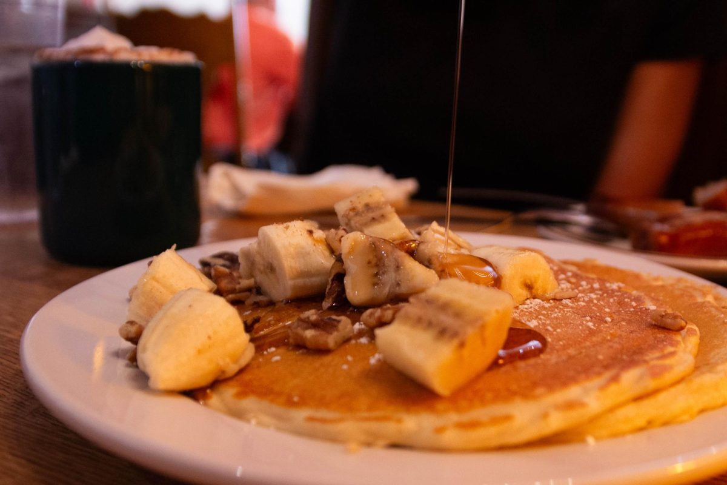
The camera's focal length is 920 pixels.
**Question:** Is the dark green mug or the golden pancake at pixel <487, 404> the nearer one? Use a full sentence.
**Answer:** Of the dark green mug and the golden pancake at pixel <487, 404>, the one in front from the camera's view is the golden pancake.

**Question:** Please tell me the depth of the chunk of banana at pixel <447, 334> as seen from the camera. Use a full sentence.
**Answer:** The depth of the chunk of banana at pixel <447, 334> is 24.1 cm.

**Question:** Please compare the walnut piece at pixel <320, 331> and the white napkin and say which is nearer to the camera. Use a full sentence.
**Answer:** Of the walnut piece at pixel <320, 331> and the white napkin, the shallower in depth is the walnut piece.

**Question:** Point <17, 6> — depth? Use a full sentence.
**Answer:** From where the picture was taken, point <17, 6> is about 45.5 cm away.

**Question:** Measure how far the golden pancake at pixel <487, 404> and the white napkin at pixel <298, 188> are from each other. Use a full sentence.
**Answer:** The direct distance between the golden pancake at pixel <487, 404> and the white napkin at pixel <298, 188> works out to 31.5 cm.

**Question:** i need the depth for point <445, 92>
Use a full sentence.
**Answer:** From the viewpoint of this photo, point <445, 92> is 79.9 cm away.

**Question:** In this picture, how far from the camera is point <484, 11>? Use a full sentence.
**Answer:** Measured from the camera, point <484, 11> is 77.3 cm away.

